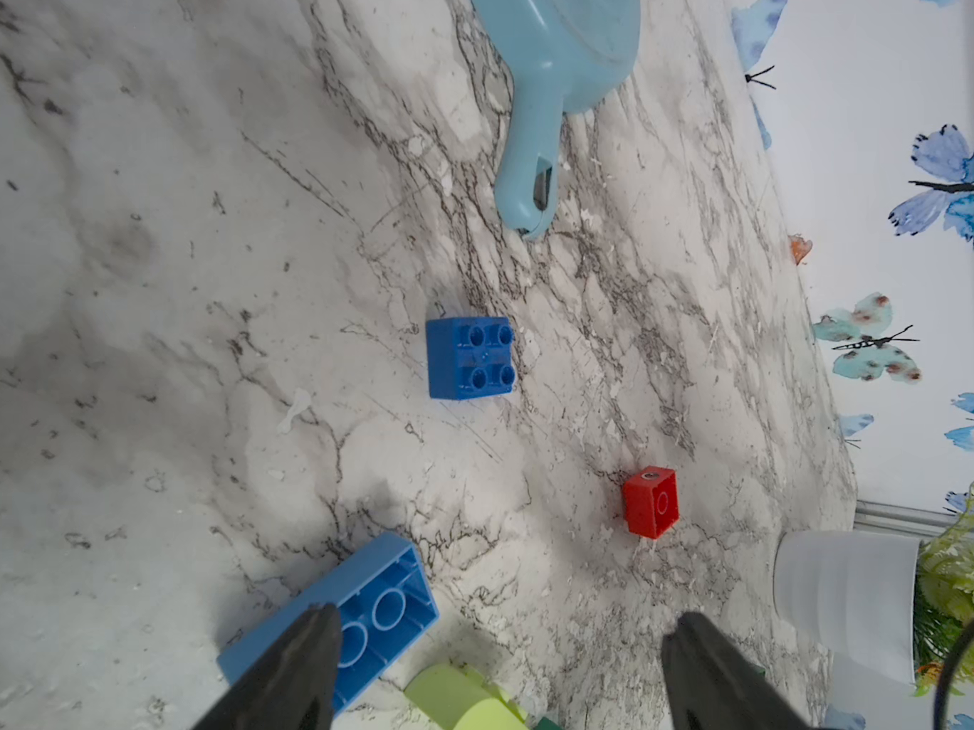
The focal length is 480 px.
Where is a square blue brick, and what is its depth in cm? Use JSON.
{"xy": [470, 369], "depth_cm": 19.1}
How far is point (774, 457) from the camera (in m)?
0.509
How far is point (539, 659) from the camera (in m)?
0.252
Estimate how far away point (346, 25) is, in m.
0.180
